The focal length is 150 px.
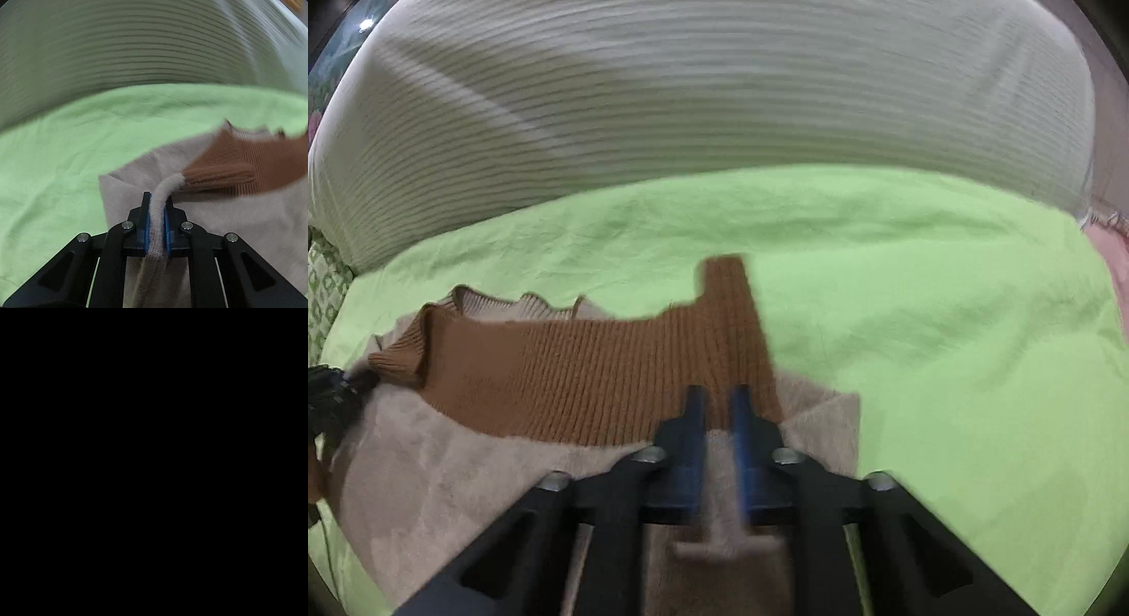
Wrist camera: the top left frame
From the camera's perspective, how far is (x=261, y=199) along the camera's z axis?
11.5 cm

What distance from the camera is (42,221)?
12.1 centimetres

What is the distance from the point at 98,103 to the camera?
19.3 cm

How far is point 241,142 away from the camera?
154 mm

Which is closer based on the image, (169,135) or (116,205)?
(116,205)

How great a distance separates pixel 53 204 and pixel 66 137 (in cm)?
9.0

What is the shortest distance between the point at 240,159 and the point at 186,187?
0.242ft

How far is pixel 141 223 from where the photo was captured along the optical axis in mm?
78

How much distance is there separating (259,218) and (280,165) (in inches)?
3.38

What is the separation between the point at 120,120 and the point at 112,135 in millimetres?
25

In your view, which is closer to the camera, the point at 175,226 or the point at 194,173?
the point at 175,226

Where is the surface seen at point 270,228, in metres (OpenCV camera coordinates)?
(0.115, 0.072, 0.095)

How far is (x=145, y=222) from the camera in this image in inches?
3.10

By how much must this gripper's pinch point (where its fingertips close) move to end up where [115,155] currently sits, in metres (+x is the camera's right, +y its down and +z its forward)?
(-0.048, -0.038, 0.036)

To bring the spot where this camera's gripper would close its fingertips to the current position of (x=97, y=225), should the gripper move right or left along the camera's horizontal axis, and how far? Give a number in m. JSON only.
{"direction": "left", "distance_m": 0.062}

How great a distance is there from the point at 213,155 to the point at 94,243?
12.9 cm

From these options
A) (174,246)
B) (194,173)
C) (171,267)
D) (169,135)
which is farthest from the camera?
(169,135)

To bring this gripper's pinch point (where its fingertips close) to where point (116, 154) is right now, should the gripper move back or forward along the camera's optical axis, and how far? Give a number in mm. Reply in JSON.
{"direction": "forward", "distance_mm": 37}

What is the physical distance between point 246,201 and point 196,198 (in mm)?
52

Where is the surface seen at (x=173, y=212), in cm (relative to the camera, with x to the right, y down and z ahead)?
(1.2, 3.7, 8.8)

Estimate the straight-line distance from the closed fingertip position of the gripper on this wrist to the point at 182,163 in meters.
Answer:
0.04

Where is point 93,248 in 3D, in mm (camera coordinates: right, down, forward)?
(-33, 50, 61)

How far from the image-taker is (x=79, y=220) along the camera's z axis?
12.9 cm

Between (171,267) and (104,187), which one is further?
(104,187)

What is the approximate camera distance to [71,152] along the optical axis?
0.16 metres

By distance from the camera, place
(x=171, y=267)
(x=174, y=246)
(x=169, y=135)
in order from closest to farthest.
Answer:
1. (x=174, y=246)
2. (x=171, y=267)
3. (x=169, y=135)

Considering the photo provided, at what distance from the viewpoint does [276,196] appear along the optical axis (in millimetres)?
114
